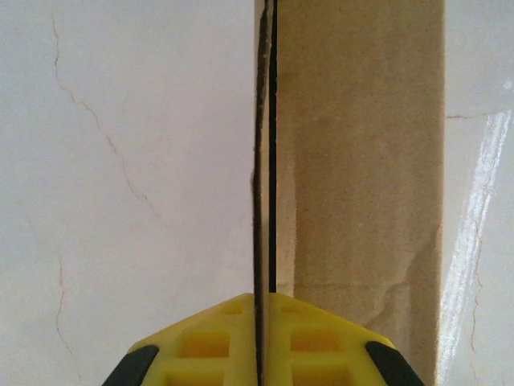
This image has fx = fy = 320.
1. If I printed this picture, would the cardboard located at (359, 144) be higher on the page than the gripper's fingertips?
yes
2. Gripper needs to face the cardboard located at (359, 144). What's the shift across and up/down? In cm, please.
right 7.2 cm, up 0.3 cm
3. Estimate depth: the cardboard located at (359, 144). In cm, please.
23.2 cm
